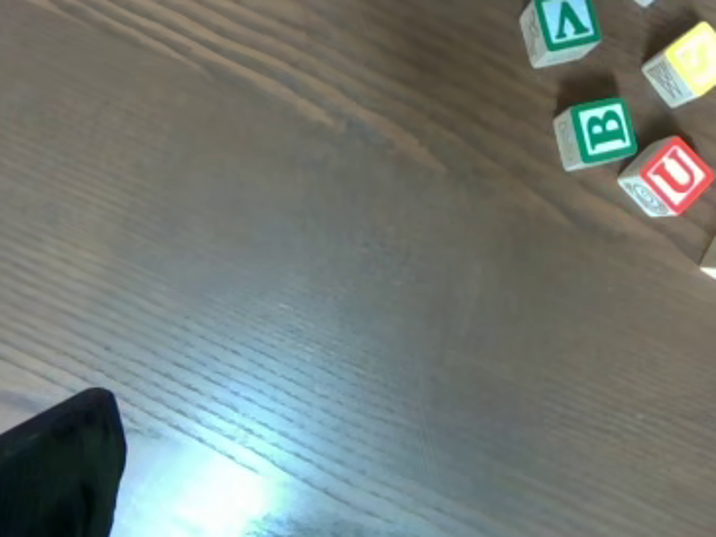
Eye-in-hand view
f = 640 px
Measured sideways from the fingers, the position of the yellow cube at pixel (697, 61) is 142 mm to the right.
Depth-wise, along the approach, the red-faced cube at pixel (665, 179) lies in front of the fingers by 225 mm.
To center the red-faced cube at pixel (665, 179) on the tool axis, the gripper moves 123 mm to the right and 60 mm down.
